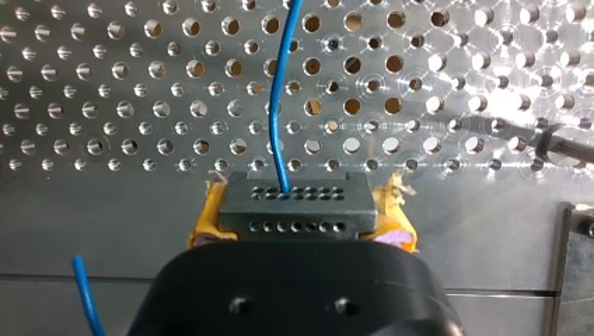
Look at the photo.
Input: Give me the range from the camera to the point at (419, 21).
Output: 20.2 centimetres.
Input: What is the distance between the point at (394, 161) and the black connector at (294, 203), measured point to point?
Output: 11.6 centimetres.
Input: i need the depth for the black connector at (294, 203)
Output: 11.7 centimetres.
Input: How much distance lies between the point at (301, 193) and the point at (220, 244), point to point?
Output: 3.8 centimetres.
Input: How far are the point at (285, 287) and the point at (397, 291) from each other?
Output: 2.0 centimetres.
Input: From the viewpoint of this shot, is the point at (59, 108) under 40 centimetres away? Answer yes or no.
Output: Yes.
Input: In this picture, how far from the camera is the point at (220, 244)?
Output: 8.8 centimetres.
Input: Is the point at (394, 161) farther from the camera than the point at (285, 287), or is it the other way around?
Output: The point at (394, 161).
